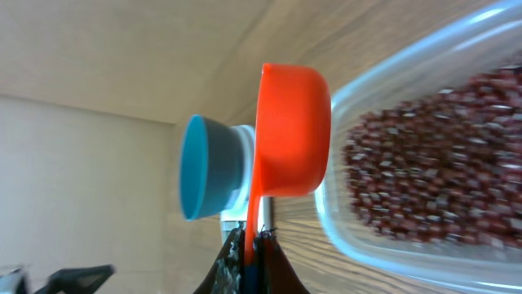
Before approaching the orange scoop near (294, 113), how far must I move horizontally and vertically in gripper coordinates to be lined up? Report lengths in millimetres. Shift 13 mm right and 42 mm up.
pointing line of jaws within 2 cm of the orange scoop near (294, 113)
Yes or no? no
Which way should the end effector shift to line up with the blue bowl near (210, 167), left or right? Left, I think.
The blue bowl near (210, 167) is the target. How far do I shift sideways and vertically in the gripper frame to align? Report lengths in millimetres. Move the gripper 65 mm left and 101 mm down.
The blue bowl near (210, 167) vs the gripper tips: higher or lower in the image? The blue bowl near (210, 167) is higher in the image.
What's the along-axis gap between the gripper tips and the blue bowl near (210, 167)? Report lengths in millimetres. 235 mm forward.
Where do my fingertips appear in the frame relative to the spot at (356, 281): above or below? In the frame, the fingertips are above the spot at (356, 281).
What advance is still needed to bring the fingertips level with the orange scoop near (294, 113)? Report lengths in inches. Something like 0.8 in.
